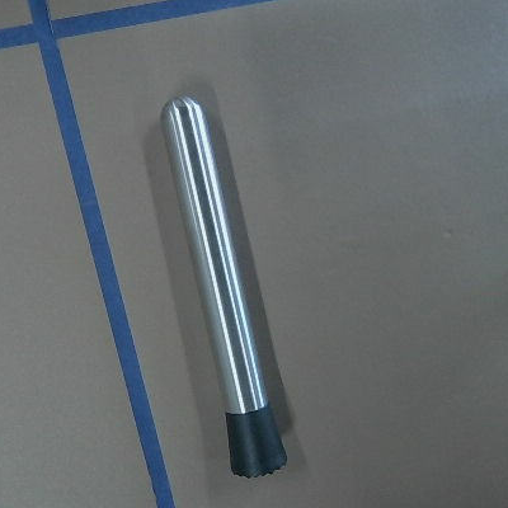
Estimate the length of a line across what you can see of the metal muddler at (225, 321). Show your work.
Real size ≈ 20.6 cm
Edge pixels: (172, 100), (262, 474)
Size in pixels = √((262 − 172)² + (474 − 100)²) = 385 px
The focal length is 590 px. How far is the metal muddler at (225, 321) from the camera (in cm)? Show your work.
Depth = focal length × real size / size in pixels = 590 × 20.6 / 385 = 31.6 cm
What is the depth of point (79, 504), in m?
0.329
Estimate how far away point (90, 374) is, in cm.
32.6
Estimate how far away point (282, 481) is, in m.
0.350
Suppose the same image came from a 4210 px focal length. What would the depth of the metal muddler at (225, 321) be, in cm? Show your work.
Depth = focal length × real size / size in pixels = 4210 × 20.6 / 385 = 225.3 cm
